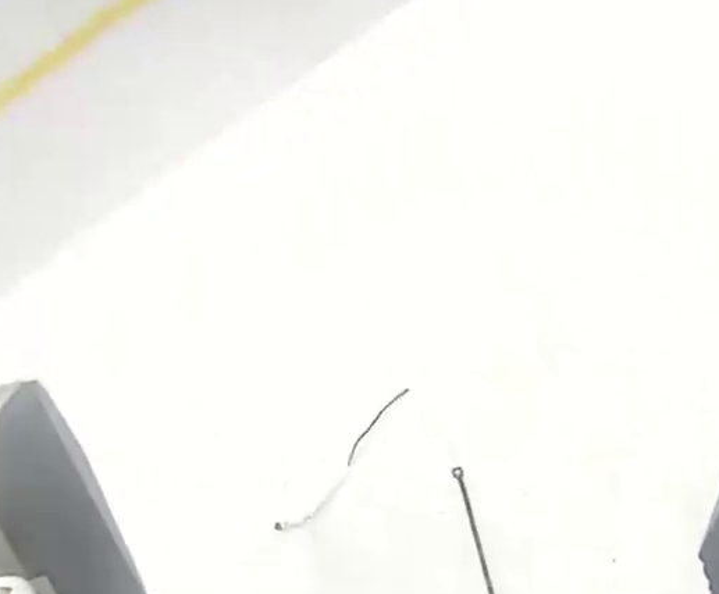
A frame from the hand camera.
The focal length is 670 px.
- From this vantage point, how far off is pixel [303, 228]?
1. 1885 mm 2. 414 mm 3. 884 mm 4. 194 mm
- 2. 414 mm
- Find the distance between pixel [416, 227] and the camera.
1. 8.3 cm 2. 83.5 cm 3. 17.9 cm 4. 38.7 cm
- 4. 38.7 cm
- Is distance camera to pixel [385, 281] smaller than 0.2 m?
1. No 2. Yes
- 1. No
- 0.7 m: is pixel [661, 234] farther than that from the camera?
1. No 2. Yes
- 1. No
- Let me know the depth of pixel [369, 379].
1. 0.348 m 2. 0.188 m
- 1. 0.348 m
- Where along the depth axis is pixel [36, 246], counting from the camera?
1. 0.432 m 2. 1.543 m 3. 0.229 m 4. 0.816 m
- 2. 1.543 m
